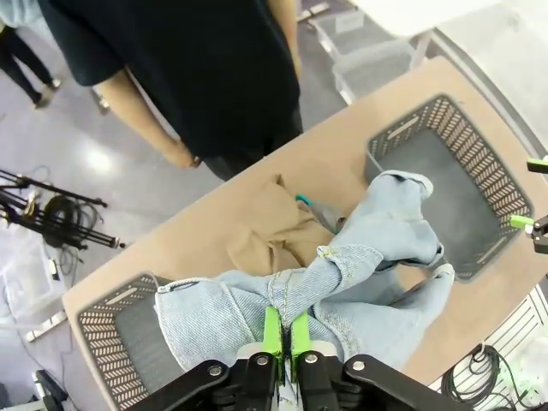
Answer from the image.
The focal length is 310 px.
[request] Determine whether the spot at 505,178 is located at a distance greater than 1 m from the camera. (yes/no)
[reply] No
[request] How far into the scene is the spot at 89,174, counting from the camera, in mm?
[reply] 1806 mm
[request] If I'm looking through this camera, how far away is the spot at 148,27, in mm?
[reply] 401 mm
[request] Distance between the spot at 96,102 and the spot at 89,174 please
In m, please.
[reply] 0.58 m
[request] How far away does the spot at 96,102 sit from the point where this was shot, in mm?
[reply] 1956 mm
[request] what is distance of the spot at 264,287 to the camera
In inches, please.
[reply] 5 in
